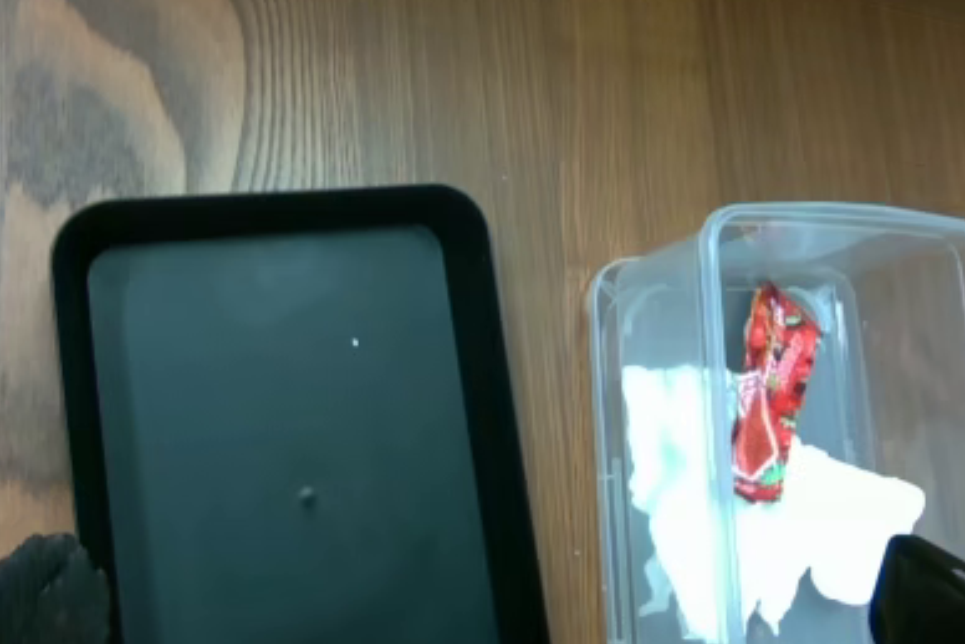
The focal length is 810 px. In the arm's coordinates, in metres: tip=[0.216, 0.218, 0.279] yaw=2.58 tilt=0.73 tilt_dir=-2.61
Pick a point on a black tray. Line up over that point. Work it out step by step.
Black tray: pixel (289, 441)
Going straight down, the gripper lands at: (236, 475)
Error right in the picture ≈ 0.022 m
Error up in the picture ≈ 0.015 m
Picture right, in the arm's axes = (cos(yaw), sin(yaw)) = (cos(2.58), sin(2.58)) = (-0.846, 0.533)
Picture up, in the arm's axes = (-sin(yaw), cos(yaw)) = (-0.533, -0.846)
Move = error right * picture right + error up * picture up = 0.022 * (-0.846, 0.533) + 0.015 * (-0.533, -0.846) = (-0.027, -0.001) m
Target = tip + move = (0.216, 0.218) + (-0.027, -0.001) = (0.189, 0.217) m
Length of the move = sqrt((-0.027)^2 + (-0.001)^2) = 0.027 m
Lined up before the move (within 0.02 m)? 0.027 >= 0.02, so no
